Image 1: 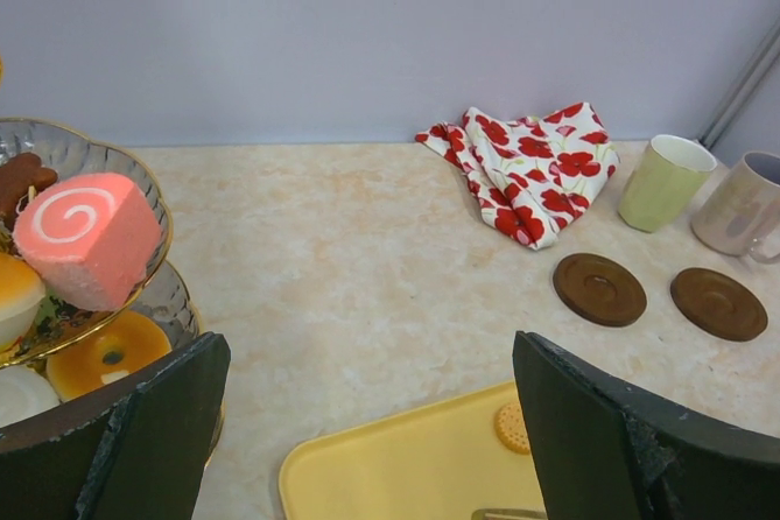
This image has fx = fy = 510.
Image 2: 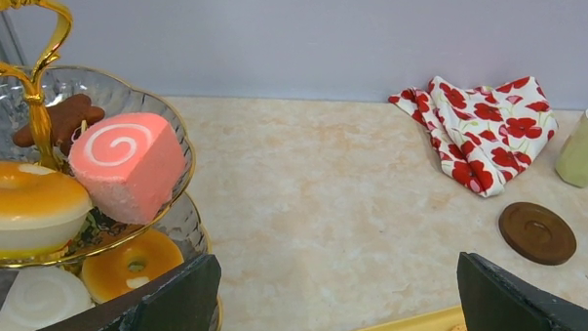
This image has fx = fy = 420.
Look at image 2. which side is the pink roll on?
Left
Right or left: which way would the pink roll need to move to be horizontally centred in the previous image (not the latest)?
Right
